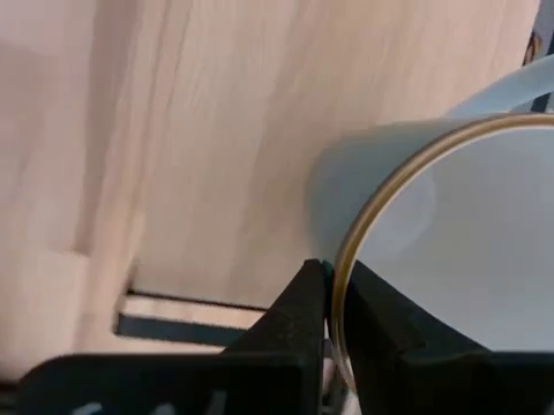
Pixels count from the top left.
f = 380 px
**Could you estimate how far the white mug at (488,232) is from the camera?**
The camera is 128 mm from the white mug at (488,232).

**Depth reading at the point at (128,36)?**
That's 306 mm.

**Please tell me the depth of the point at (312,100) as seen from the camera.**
The depth is 199 mm.

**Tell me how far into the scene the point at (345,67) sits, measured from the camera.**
Roughly 201 mm from the viewpoint.

